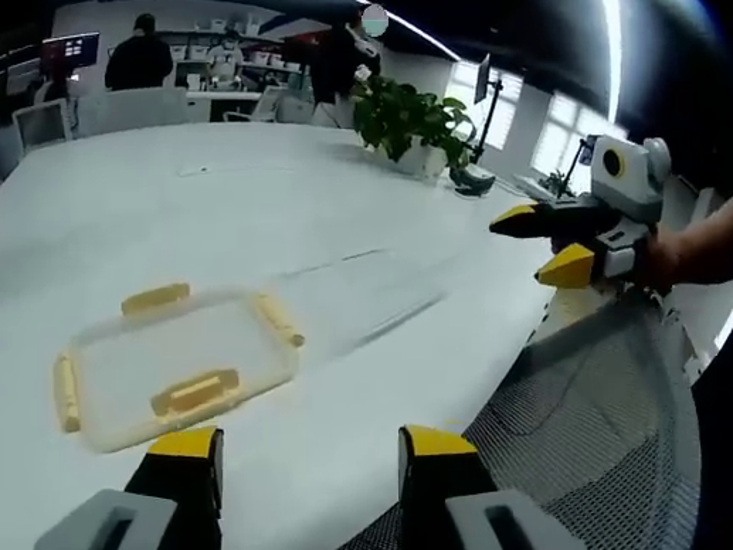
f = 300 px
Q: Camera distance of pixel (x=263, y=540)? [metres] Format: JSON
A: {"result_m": 0.108}
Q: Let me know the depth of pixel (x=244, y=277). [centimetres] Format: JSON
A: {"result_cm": 28.5}
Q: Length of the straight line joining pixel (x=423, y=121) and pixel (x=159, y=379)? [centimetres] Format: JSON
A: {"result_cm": 83.0}
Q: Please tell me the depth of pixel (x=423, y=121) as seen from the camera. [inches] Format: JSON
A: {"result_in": 29.5}
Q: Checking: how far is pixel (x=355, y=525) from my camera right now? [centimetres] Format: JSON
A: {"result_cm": 13.3}
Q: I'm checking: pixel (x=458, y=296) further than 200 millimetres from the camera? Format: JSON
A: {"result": true}
